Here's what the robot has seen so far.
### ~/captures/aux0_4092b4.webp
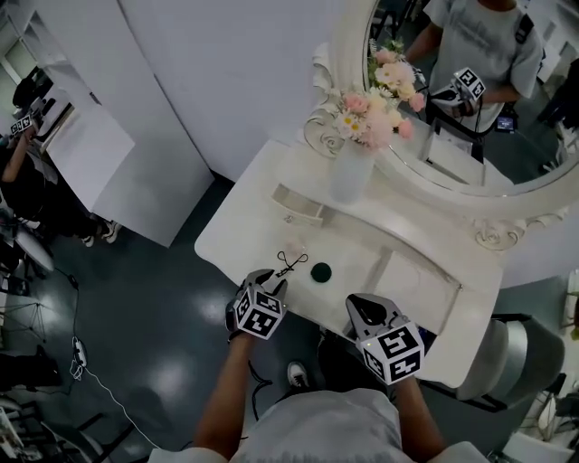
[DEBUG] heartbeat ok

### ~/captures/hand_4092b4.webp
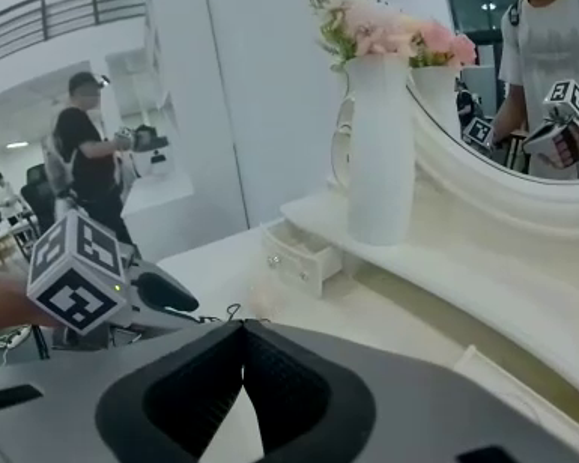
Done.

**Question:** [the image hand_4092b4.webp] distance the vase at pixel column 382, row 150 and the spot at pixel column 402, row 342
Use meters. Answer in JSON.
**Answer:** {"value_m": 0.239}

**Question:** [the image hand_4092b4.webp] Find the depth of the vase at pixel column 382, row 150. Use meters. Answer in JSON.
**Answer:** {"value_m": 0.269}

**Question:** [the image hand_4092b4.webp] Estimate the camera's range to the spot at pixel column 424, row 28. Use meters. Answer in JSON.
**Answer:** {"value_m": 0.188}

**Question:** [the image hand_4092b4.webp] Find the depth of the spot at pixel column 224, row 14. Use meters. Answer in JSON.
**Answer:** {"value_m": 0.624}

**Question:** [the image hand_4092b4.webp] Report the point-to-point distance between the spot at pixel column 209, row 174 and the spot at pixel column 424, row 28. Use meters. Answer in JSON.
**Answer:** {"value_m": 0.982}

